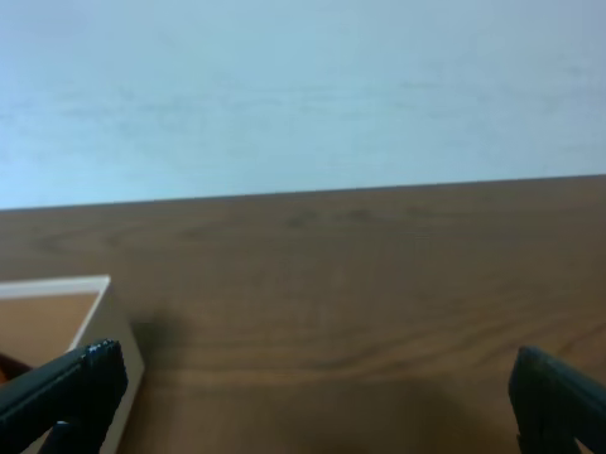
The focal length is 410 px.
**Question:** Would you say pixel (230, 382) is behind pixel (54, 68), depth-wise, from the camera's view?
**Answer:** No.

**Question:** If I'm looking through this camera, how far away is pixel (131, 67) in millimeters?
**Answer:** 528 mm.

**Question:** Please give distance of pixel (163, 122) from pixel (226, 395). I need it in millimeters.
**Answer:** 388 mm.

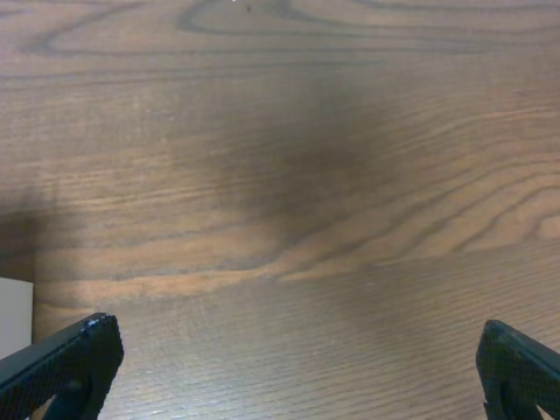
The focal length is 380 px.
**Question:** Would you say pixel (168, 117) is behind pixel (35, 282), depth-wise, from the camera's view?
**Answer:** Yes.

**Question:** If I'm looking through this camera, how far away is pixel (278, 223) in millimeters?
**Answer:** 309 mm.

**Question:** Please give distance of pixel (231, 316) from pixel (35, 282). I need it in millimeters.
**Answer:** 149 mm.

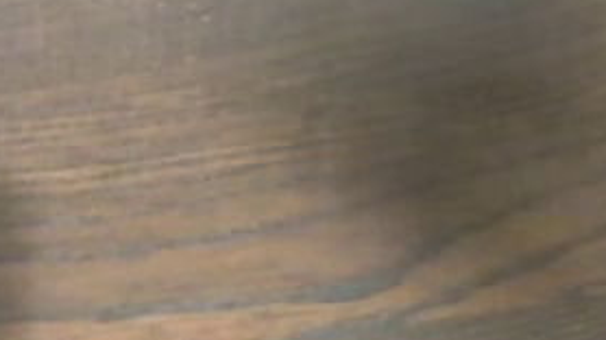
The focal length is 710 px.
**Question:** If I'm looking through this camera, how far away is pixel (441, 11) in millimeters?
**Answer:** 337 mm.

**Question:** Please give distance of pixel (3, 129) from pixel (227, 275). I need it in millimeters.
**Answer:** 121 mm.

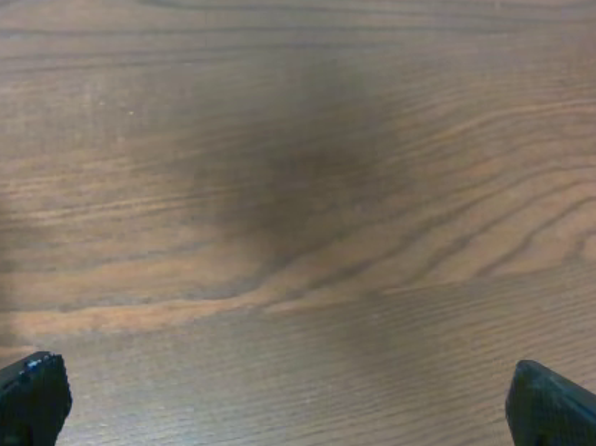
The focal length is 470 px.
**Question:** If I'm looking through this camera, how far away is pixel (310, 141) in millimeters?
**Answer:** 336 mm.

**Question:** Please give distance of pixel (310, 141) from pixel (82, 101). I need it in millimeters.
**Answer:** 166 mm.

